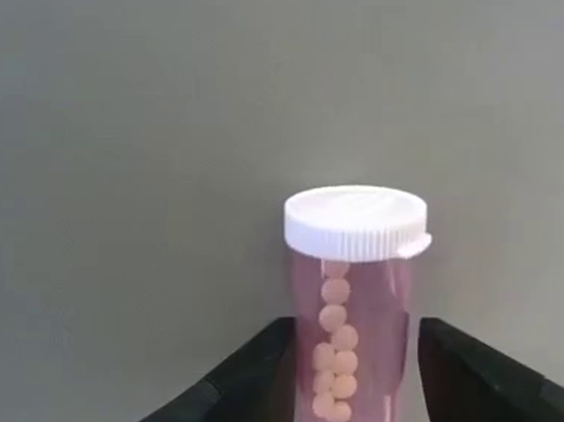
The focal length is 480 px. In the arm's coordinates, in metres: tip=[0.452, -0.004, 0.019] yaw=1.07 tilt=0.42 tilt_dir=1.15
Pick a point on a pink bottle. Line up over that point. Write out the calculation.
Pink bottle: at (348, 359)
Where the gripper would land: (359, 337)
Error right in the image ≈ -0.008 m
Error up in the image ≈ 0.002 m
Image right, in the arm's axes = (cos(yaw), sin(yaw)) = (cos(1.07), sin(1.07)) = (0.480, 0.877)
Image up, in the arm's axes = (-sin(yaw), cos(yaw)) = (-0.877, 0.480)
Move = error right × image right + error up × image up = -0.008 × (0.480, 0.877) + 0.002 × (-0.877, 0.480) = (-0.006, -0.006) m
Target = tip + move = (0.452, -0.004) + (-0.006, -0.006) = (0.446, -0.010) m
Distance to move = √((-0.006)² + (-0.006)²) = 0.008 m
Already lined up (within 0.02 m)? 0.008 < 0.02, so yes
